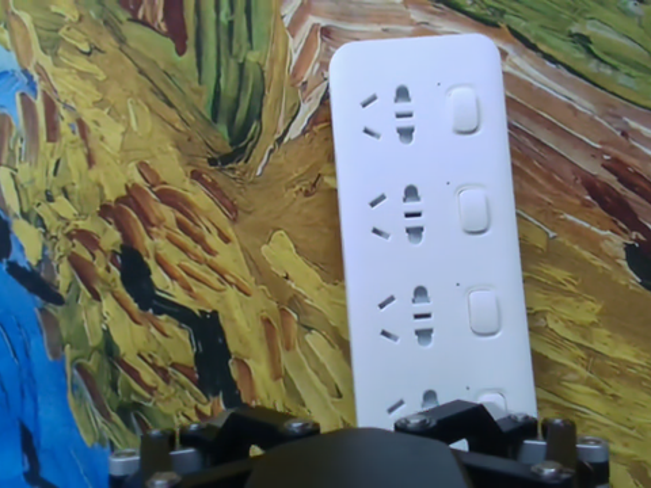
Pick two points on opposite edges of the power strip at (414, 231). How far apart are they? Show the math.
Real size ≈ 7.2 cm
Endpoints: (342, 237), (516, 223)
Apparent size = √((516 - 342)² + (237 - 223)²) = 175 px
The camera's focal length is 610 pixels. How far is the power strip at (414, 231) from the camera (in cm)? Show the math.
Depth = focal length · real size / apparent size = 610 · 7.2 / 175 = 25.1 cm
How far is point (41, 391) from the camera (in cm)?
26.9
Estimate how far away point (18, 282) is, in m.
0.272
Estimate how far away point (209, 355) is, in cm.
27.3
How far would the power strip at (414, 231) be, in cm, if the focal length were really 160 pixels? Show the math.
Depth = focal length · real size / apparent size = 160 · 7.2 / 175 = 6.6 cm
